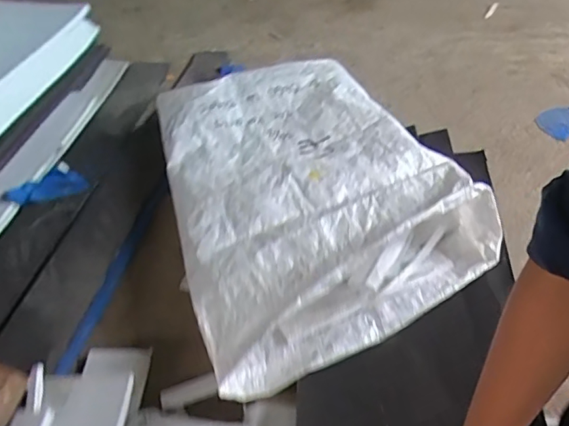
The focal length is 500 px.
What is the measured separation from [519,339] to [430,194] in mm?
409

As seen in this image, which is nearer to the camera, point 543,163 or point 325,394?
point 325,394

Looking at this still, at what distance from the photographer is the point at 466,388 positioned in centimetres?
63.6

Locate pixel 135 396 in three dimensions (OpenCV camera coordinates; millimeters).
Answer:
(-213, 263, 734)

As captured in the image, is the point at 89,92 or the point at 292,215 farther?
the point at 89,92

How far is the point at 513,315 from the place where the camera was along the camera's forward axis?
0.362 meters

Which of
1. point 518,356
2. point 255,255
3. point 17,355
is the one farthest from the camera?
point 17,355

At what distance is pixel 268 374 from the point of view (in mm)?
701

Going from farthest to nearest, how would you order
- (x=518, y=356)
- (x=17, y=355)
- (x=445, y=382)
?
(x=17, y=355) > (x=445, y=382) > (x=518, y=356)

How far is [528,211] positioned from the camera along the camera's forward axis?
98.7cm

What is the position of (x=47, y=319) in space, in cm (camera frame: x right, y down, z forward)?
(-41.7, 18.8, 91.1)

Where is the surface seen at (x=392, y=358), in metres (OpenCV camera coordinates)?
(0.151, 0.203, 0.692)

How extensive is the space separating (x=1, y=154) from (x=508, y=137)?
121.8 centimetres

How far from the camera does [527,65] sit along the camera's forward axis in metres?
1.386

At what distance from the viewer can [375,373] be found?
0.678 metres

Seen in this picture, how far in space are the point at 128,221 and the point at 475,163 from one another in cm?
71.4

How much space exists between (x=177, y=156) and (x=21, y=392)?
0.492 meters

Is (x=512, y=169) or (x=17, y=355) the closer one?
(x=17, y=355)

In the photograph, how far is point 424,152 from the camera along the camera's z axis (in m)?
0.883

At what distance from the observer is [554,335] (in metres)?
0.345

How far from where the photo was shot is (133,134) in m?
1.418

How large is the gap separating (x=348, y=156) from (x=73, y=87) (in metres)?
0.781

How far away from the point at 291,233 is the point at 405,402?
283 millimetres
